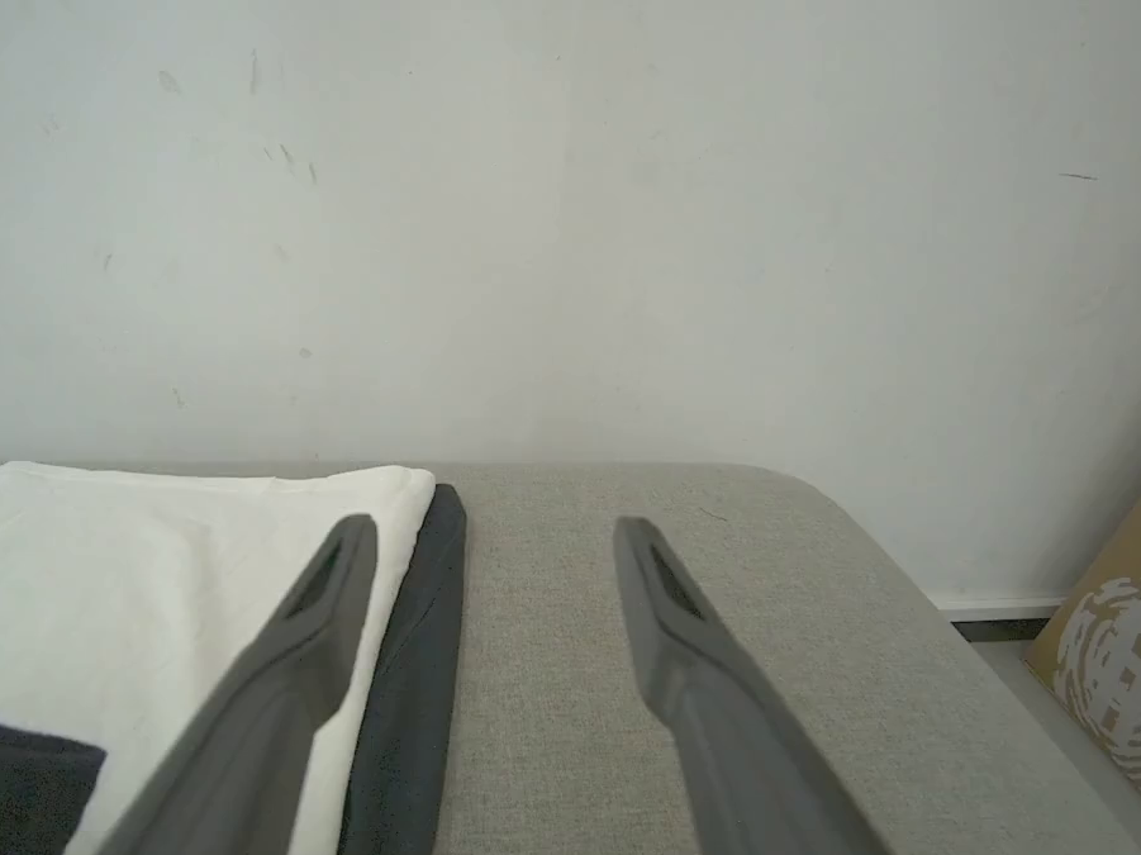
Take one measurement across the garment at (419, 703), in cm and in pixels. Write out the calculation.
True span ≈ 3.6 cm
Endpoints: (368, 695), (451, 709)
Span in pixels = sqrt((451 - 368)^2 + (709 - 695)^2) = 84 px
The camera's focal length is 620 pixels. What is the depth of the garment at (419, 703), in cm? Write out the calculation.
Depth = focal length * true span / span in pixels = 620 * 3.6 / 84 = 26.6 cm
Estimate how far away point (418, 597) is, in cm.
33.0
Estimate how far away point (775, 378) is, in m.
0.59
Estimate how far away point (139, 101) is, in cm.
44.8
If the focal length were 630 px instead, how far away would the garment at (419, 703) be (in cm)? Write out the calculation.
Depth = focal length * true span / span in pixels = 630 * 3.6 / 84 = 27.0 cm
